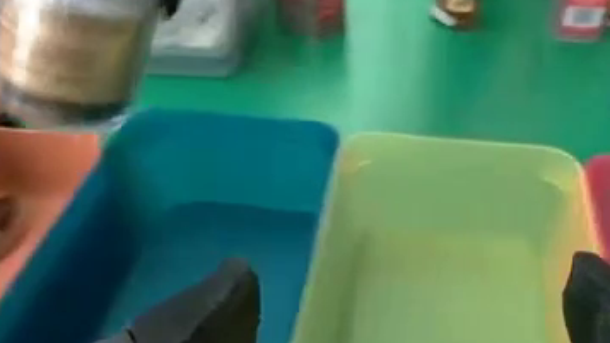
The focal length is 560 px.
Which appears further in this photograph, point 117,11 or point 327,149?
point 327,149

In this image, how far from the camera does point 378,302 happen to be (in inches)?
11.88

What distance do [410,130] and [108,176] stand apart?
215 millimetres

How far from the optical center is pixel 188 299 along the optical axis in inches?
3.35

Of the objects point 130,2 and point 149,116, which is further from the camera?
point 149,116

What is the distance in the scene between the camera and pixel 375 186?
0.322 meters

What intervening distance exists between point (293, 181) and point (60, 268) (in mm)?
136

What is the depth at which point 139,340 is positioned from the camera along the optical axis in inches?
2.81

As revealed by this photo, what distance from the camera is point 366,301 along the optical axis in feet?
0.995

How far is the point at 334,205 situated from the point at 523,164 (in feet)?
0.356

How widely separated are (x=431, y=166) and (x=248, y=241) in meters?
0.120

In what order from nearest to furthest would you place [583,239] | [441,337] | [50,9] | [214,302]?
[214,302] → [50,9] → [583,239] → [441,337]

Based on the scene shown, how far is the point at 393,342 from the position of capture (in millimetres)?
284

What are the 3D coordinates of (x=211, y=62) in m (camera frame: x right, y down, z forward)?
(-0.076, -0.090, 0.473)

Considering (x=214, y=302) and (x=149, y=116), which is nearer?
(x=214, y=302)

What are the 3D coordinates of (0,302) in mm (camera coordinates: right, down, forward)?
(-127, 55, 242)

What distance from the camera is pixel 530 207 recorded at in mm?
306

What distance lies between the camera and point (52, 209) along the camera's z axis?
1.211ft

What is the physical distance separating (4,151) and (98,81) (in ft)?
0.563

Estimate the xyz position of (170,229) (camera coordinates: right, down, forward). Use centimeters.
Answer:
(-8.3, 3.7, 35.4)

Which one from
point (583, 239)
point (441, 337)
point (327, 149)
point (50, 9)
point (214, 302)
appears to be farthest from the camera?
point (327, 149)

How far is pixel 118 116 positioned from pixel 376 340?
166 mm

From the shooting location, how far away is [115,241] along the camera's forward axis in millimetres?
320
